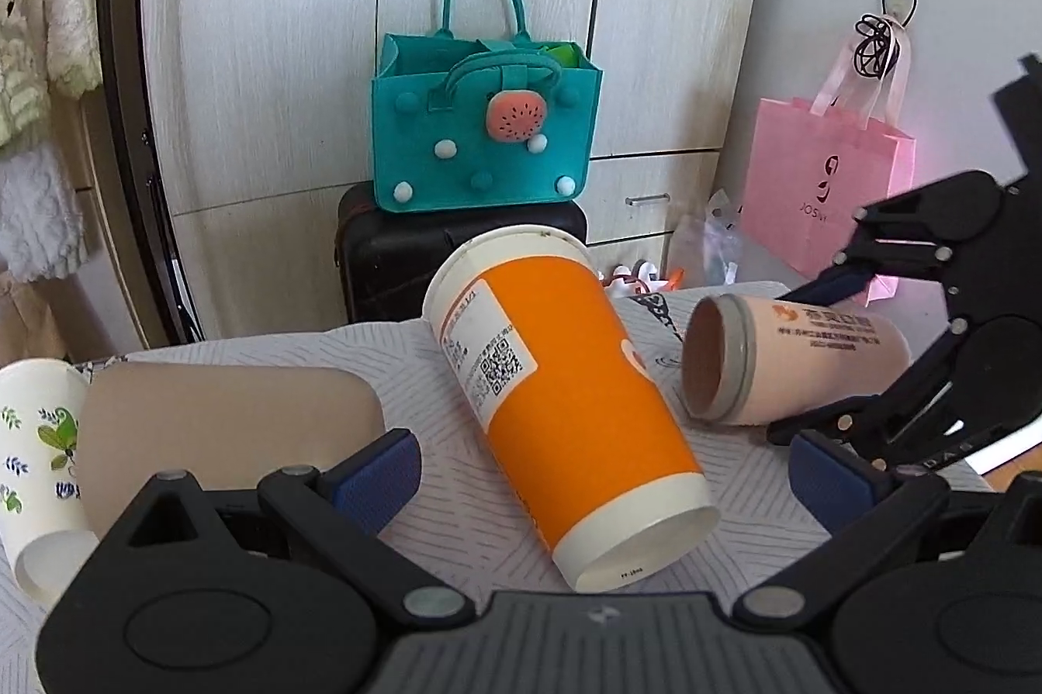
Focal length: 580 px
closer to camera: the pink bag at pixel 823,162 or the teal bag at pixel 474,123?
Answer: the teal bag
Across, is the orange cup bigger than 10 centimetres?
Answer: nope
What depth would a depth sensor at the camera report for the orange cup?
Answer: 18.1 centimetres
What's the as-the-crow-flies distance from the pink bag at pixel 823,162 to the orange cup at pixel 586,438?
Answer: 77.9 centimetres
